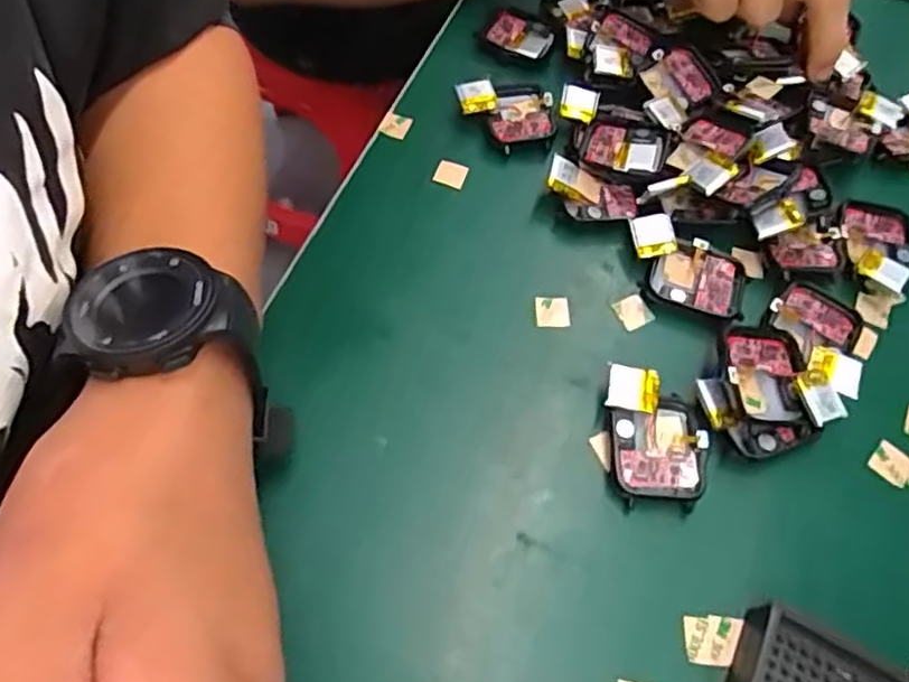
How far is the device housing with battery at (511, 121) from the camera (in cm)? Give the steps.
Opposite edges: (461, 114), (553, 114)
True size ≈ 5.0 cm
Size in the image = 553 - 461 = 92 px
Focal length ≈ 720 px
Depth = focal length · true size / size in the image = 720 · 5.0 / 92 = 39.1 cm
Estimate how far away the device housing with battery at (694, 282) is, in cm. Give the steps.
Opposite edges: (645, 265), (742, 293)
True size ≈ 4.8 cm
Size in the image = √((742 - 645)² + (293 - 265)²) = 101 px
Depth = focal length · true size / size in the image = 720 · 4.8 / 101 = 34.2 cm
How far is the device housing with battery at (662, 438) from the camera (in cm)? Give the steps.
Opposite edges: (628, 365), (628, 509)
True size ≈ 5.9 cm
Size in the image = 509 - 365 = 144 px
Depth = focal length · true size / size in the image = 720 · 5.9 / 144 = 29.5 cm
